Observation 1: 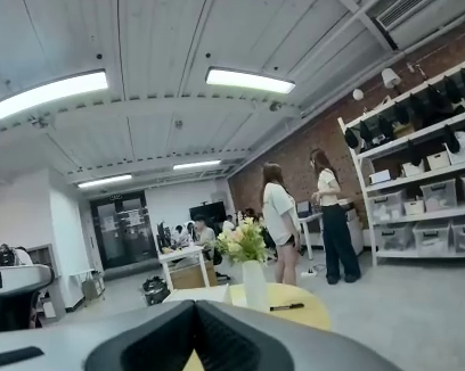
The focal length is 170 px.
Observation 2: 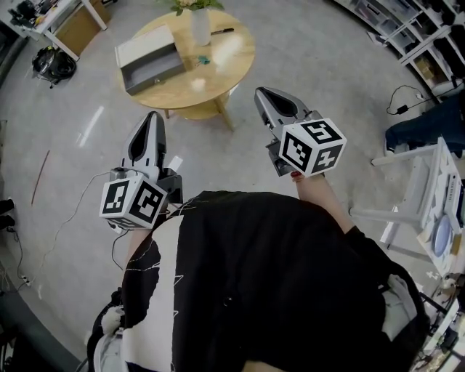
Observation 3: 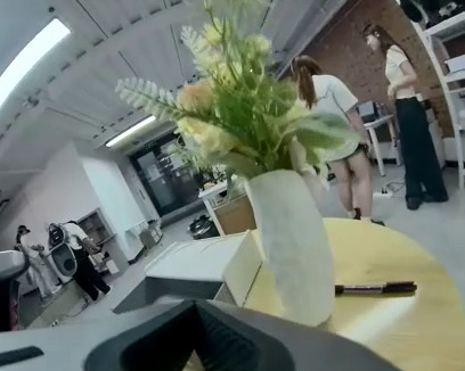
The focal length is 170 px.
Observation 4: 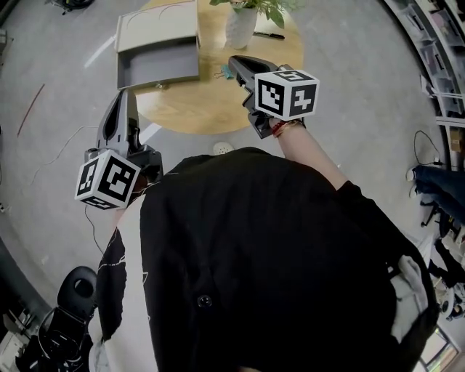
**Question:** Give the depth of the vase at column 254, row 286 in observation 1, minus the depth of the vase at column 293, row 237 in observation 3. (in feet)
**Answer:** 1.0 ft

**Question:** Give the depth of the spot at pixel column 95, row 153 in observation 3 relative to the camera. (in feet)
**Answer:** 10.2 ft

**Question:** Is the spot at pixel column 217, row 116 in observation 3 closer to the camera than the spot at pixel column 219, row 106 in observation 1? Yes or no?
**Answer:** yes

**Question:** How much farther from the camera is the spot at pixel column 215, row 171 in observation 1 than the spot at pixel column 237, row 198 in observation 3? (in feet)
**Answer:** 10.6 ft

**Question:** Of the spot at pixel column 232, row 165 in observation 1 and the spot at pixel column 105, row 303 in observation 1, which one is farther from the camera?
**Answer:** the spot at pixel column 232, row 165 in observation 1

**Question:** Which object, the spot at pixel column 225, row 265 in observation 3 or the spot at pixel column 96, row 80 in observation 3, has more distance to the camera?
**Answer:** the spot at pixel column 96, row 80 in observation 3

